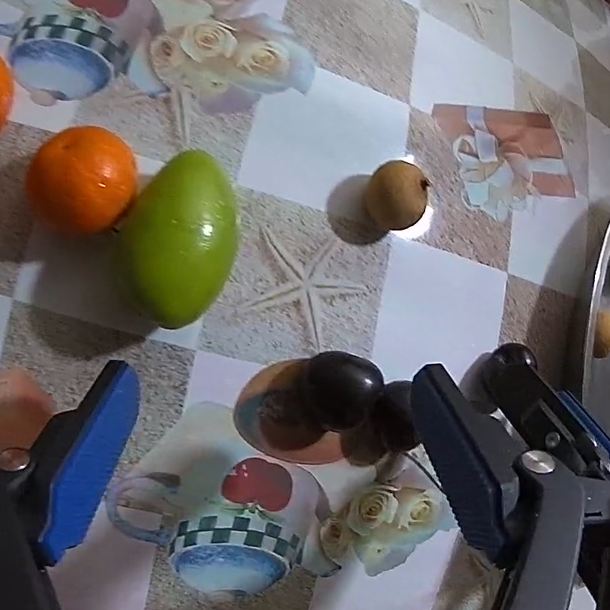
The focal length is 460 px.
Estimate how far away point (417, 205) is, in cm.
16.2
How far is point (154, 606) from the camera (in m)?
0.129
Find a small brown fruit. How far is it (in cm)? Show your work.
Position in the image: (394, 197)
Edge pixels: (372, 219), (421, 171)
Size in pixels = sqrt((421 - 372)**2 + (219 - 171)**2) = 69 px
Actual size ~ 2.6 cm
Distance = focal length * actual size / size in pixels = 460 * 2.6 / 69 = 17.3 cm
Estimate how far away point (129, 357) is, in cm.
14.6
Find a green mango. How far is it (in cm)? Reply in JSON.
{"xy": [177, 241], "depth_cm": 12.4}
